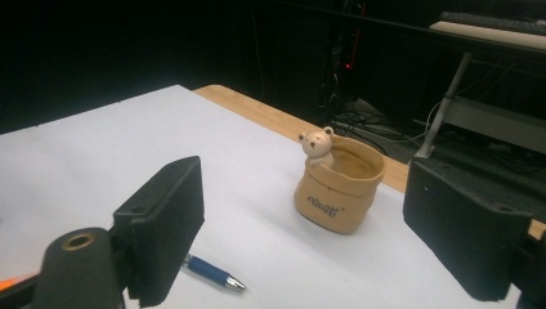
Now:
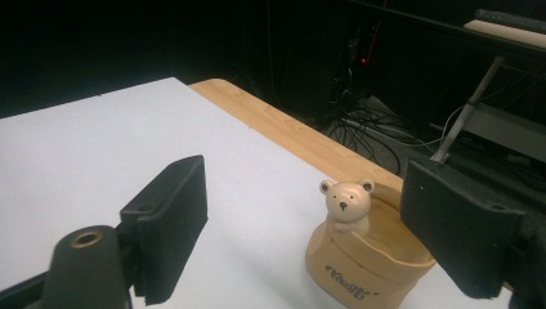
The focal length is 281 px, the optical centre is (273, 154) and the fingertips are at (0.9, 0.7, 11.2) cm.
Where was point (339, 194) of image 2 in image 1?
[310, 138]
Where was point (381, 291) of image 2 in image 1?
[346, 206]
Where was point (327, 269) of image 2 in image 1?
[309, 199]
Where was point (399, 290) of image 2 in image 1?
[359, 203]
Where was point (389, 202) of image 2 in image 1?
[352, 152]
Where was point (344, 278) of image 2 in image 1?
[320, 202]
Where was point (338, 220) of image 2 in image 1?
[311, 158]
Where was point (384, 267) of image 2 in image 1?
[344, 184]
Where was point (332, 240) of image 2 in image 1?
[310, 175]
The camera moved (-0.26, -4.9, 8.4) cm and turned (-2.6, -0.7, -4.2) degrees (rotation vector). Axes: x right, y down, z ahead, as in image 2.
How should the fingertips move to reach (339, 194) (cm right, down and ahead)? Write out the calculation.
Same point in image 1: (310, 138)
Lens distortion: small
Corrected for the turn = (310, 138) rotated by (2.6, 0.7, 4.2) degrees = (315, 128)
Parallax in y = 128 - 194 = -66 px
Pixels from centre = 128 - 154 = -26 px
Depth = (focal length × move down - pixels from centre × move ahead) / parallax = (281 × (-4.9) - (-26) × 8.4) / (-66) = (-1376.9 - (-218.4)) / (-66) = -1158.5 / (-66) = 17.6 cm
Right of the camera = (x - centre x) × depth / focal length = (339 - 273) × 17.6 / 281 = 4.1 cm
Down from the camera = (y - centre y) × depth / focal length = (194 - 154) × 17.6 / 281 = 2.5 cm
From the fingertips = (right, down, depth) - fingertips = (4.1, 2.5, 17.6) - (0.9, 0.7, 11.2) = (3.2, 1.8, 6.4) cm
If I closed now, would that point be between the fingertips? no
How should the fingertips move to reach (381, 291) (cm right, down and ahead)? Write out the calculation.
Same point in image 1: (346, 206)
Lens distortion: small
Corrected for the turn = (346, 206) rotated by (2.6, 0.7, 4.2) degrees = (346, 198)
Parallax in y = 198 - 291 = -93 px
Pixels from centre = 198 - 154 = 44 px
Depth = (focal length × move down - pixels from centre × move ahead) / parallax = (281 × (-4.9) - 44 × 8.4) / (-93) = (-1376.9 - 369.6) / (-93) = -1746.5 / (-93) = 18.8 cm
Right of the camera ≈ 7.3 cm
Down from the camera ≈ 9.3 cm
From the fingertips = (right, down, depth) - fingertips = (7.3, 9.3, 18.8) - (0.9, 0.7, 11.2) = (6.4, 8.6, 7.6) cm
If I closed now, would that point be between the fingertips? no
